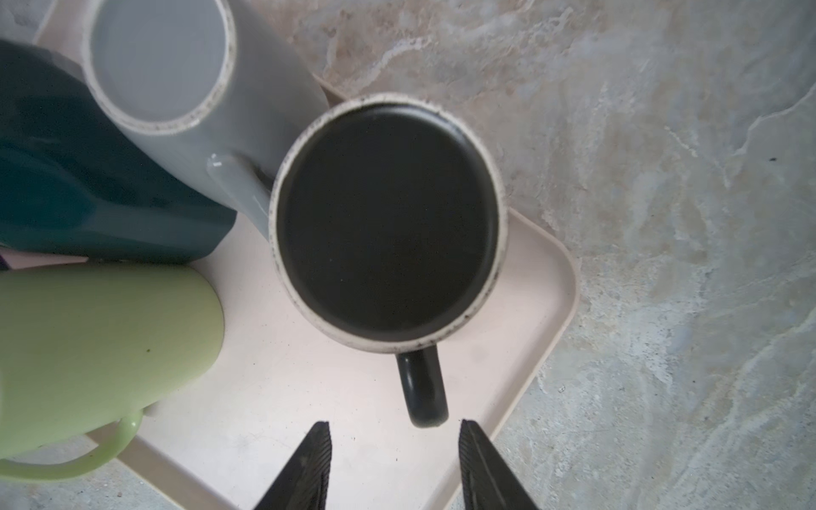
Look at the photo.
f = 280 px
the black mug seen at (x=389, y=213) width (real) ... 7.7 cm
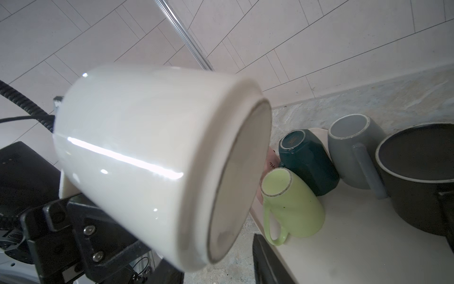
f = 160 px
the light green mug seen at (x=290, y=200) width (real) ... 9.1 cm
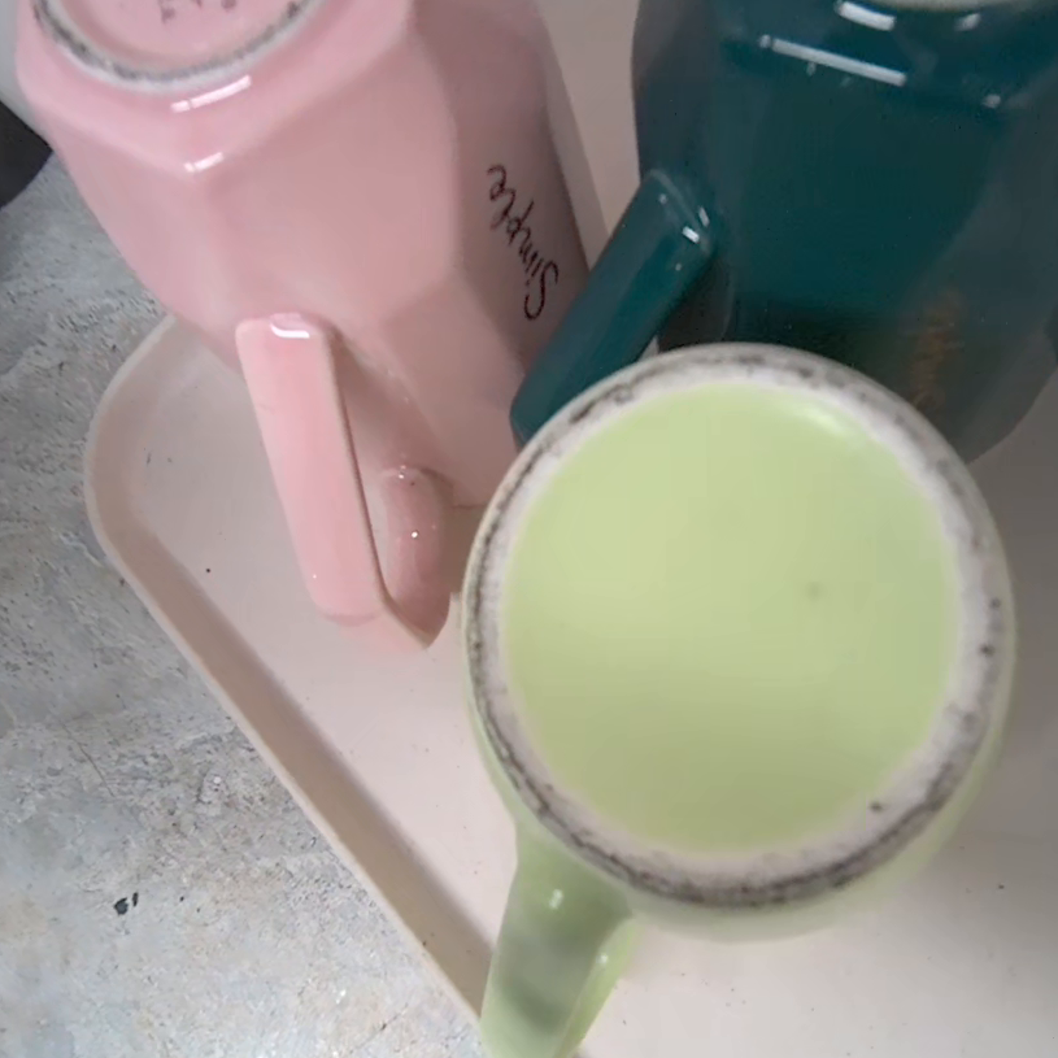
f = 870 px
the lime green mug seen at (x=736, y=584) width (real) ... 5.5 cm
